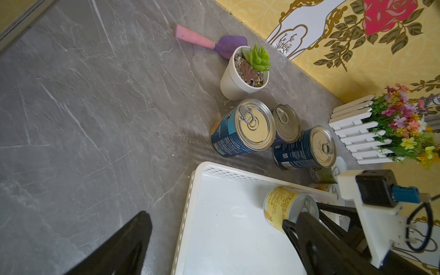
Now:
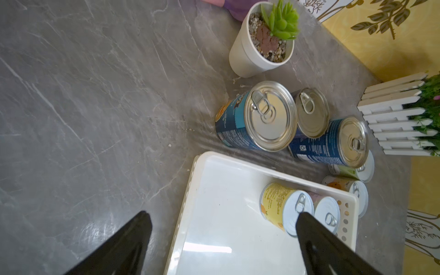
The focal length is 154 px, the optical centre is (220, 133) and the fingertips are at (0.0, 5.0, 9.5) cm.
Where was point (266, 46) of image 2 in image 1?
[248, 76]
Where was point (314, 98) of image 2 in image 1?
[287, 112]
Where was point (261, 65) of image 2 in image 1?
[245, 89]
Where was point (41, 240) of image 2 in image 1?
[56, 241]
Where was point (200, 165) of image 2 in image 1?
[199, 172]
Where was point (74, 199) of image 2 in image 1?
[89, 203]
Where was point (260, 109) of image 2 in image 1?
[247, 119]
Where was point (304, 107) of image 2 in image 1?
[280, 118]
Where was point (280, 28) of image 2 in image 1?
[257, 63]
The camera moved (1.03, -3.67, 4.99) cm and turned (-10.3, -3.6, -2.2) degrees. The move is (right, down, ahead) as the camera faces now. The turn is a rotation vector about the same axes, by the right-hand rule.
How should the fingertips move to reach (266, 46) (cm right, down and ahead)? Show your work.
Match in image 1: (248, 76)
Lens distortion: small
With the camera's turn undone = (248, 76) rotated by (10.3, 3.6, 2.2) degrees = (264, 42)
Shift in y = 42 - 46 = -4 px, too small to triangulate
Depth ≈ 24.1 cm
Right of the camera ≈ 7.2 cm
Down from the camera ≈ -12.7 cm
Offset = (right, down, depth) - fingertips = (7.2, -12.7, 24.1) - (0.0, 5.0, 9.5) = (7.2, -17.7, 14.6) cm
Between the fingers? no
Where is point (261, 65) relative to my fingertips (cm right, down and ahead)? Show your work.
Match in image 1: (245, 89)
Lens distortion: small
With the camera's turn undone = (245, 89) rotated by (10.3, 3.6, 2.2) degrees = (260, 58)
Shift in y = 58 - 65 = -7 px, too small to triangulate
Depth ≈ 24.3 cm
Right of the camera ≈ 6.4 cm
Down from the camera ≈ -10.1 cm
Offset = (right, down, depth) - fingertips = (6.4, -10.1, 24.3) - (0.0, 5.0, 9.5) = (6.4, -15.1, 14.8) cm
Between the fingers? no
